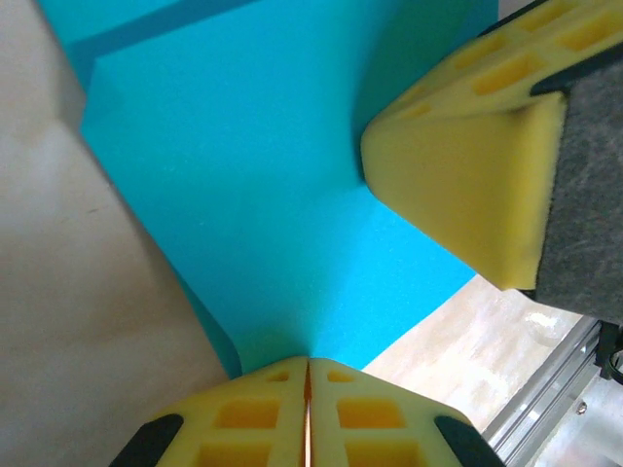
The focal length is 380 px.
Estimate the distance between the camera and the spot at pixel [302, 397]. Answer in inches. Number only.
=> 2.8
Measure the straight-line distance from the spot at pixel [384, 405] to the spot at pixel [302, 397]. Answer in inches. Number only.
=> 0.6
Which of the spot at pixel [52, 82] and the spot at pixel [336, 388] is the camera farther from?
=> spot at pixel [336, 388]
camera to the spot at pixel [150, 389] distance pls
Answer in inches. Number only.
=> 2.9
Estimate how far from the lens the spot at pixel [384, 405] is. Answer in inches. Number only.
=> 2.8
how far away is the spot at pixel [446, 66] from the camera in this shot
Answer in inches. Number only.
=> 3.2
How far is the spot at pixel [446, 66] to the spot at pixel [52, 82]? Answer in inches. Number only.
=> 2.9
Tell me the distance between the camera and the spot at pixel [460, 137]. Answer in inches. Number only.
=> 2.3
